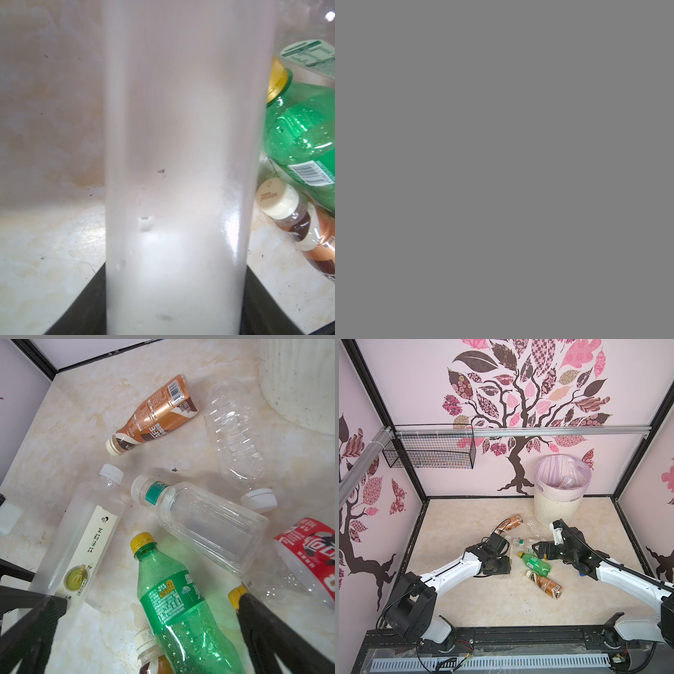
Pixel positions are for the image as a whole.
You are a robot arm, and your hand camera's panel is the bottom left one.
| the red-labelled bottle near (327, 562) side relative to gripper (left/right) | right |
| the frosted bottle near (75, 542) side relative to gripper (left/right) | left |
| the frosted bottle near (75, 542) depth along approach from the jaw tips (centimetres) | 10.6 |
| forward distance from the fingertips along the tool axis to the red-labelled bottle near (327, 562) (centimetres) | 3.5 |
